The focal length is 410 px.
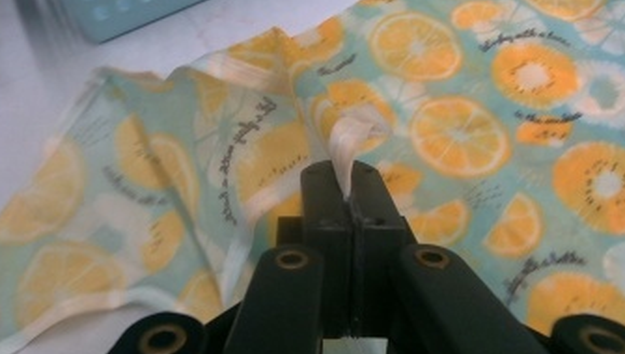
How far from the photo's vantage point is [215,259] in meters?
0.184

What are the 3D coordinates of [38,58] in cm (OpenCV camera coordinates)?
(-18.5, -8.0, 26.3)

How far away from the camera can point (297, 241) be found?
3.57 inches

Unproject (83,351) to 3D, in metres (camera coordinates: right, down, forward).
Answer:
(-0.100, 0.076, 0.172)

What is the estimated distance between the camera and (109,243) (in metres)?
0.194

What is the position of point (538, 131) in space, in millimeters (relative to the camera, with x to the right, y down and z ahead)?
(118, -24, 214)

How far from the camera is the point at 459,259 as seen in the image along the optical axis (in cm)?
7.5

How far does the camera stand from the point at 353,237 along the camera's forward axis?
8.5 cm

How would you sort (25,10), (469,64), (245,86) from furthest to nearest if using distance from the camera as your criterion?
1. (25,10)
2. (469,64)
3. (245,86)

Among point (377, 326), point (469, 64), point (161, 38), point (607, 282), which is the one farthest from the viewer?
point (161, 38)

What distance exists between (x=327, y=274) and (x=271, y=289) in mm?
20

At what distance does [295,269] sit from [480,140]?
17.0 cm

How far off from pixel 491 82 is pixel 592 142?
2.32 inches

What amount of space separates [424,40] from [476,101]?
52 millimetres

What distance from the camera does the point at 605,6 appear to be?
25.4 cm

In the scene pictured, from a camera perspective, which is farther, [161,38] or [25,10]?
[25,10]

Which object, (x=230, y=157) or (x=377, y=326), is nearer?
(x=377, y=326)

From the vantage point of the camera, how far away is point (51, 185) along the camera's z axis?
0.683 feet

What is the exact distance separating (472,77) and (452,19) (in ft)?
0.156

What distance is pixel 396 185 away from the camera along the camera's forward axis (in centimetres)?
19.9

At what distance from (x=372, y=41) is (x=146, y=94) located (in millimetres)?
137

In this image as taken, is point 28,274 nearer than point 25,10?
Yes

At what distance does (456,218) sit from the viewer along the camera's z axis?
0.627 feet
